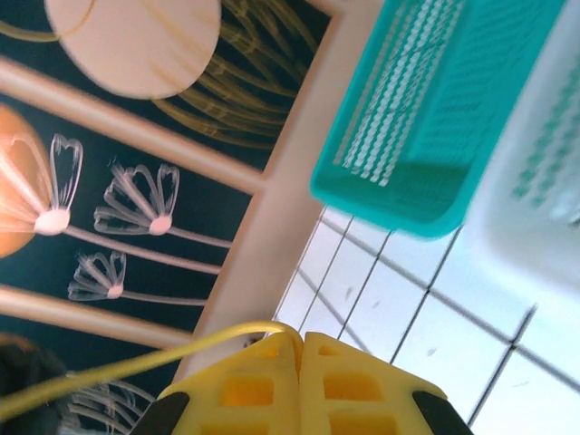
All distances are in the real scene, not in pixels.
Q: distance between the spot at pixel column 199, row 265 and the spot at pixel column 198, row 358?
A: Straight line: 20.2 centimetres.
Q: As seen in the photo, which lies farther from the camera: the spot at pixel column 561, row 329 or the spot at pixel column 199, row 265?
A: The spot at pixel column 199, row 265 lies farther out.
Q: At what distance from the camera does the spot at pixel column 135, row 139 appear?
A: Roughly 59.7 centimetres from the viewpoint.
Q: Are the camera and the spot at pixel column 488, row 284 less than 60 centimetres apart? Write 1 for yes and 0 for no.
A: 1
